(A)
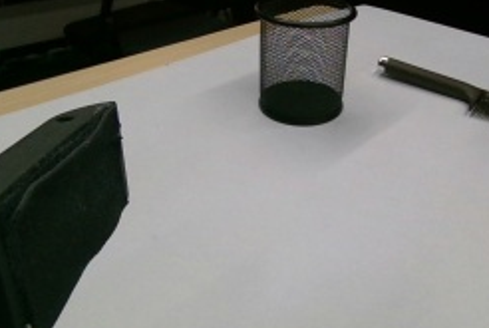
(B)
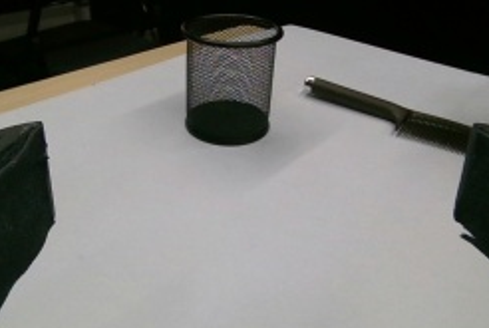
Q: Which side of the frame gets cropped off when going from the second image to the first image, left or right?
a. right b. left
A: a
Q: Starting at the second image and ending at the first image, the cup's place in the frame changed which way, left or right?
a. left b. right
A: b
